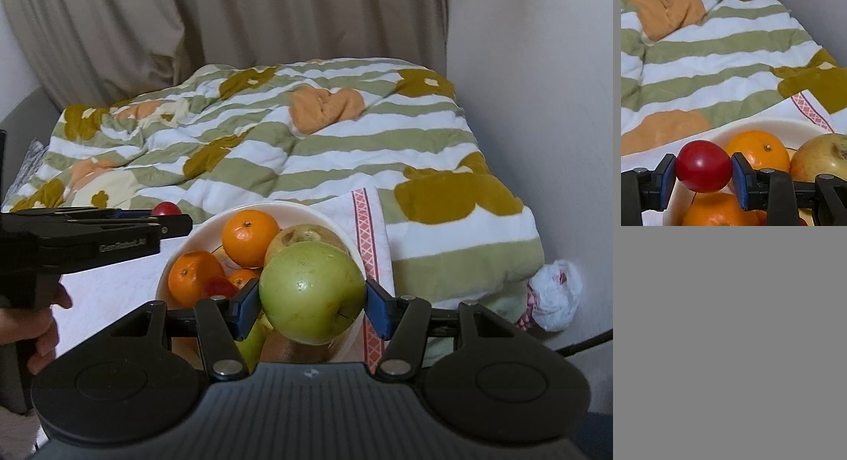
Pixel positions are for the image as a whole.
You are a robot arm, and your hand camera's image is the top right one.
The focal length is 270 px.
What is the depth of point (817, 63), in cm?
59.4
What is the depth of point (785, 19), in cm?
76.1
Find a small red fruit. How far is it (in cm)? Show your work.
Location: (703, 166)
Endpoints: (703, 140), (703, 193)
Apparent size = 193 − 140 = 53 px
True size ≈ 2.9 cm
Depth = focal length × true size ÷ apparent size = 270 × 2.9 ÷ 53 = 14.8 cm
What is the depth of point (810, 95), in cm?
33.4
